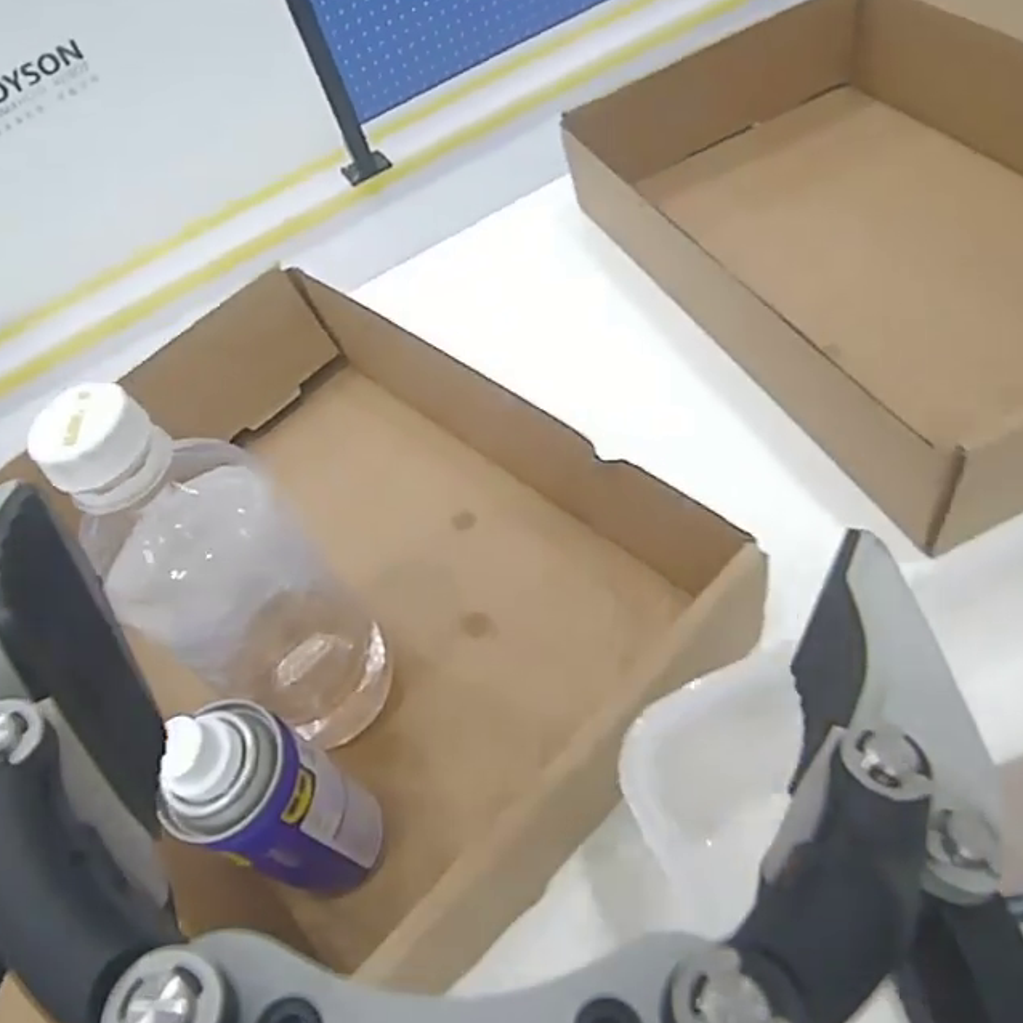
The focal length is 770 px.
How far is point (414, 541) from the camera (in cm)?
38.0
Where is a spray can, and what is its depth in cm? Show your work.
Pixel: (271, 799)
Endpoints: (245, 863), (297, 734)
Apparent span = sqrt((297 - 245)^2 + (863 - 734)^2) = 139 px
True span: about 4.1 cm
Depth = focal length * true span / apparent span = 770 * 4.1 / 139 = 22.7 cm
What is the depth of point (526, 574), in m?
0.351
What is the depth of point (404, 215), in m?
2.131
